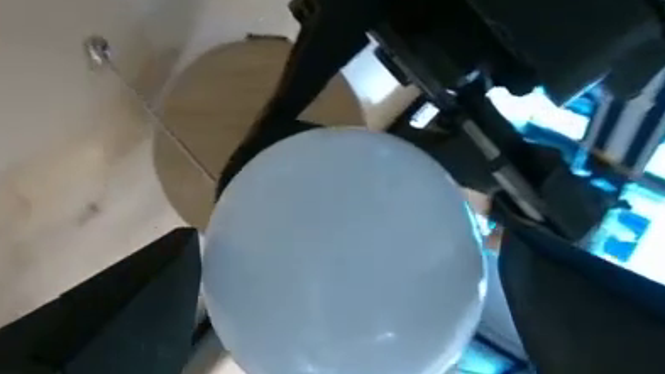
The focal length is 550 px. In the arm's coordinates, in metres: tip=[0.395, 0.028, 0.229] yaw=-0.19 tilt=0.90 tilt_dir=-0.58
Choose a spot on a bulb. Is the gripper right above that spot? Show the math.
Bulb: pixel (342, 264)
Spot straight below the gripper: (356, 250)
Gap right in the picture ~ -0.007 m
Gap up in the picture ~ 0.003 m
Picture right, in the arm's axes = (cos(yaw), sin(yaw)) = (cos(-0.19), sin(-0.19)) = (0.982, -0.189)
Picture up, in the arm's axes = (-sin(yaw), cos(yaw)) = (0.189, 0.982)
Move = gap right * picture right + gap up * picture up = -0.007 * (0.982, -0.189) + 0.003 * (0.189, 0.982) = (-0.006, 0.004) m
Goal = tip + move = (0.395, 0.028) + (-0.006, 0.004) = (0.389, 0.032) m
Length of the move = sqrt((-0.006)**2 + 0.004**2) = 0.007 m
Lined up (within 0.02 m)? 0.007 < 0.02, so yes
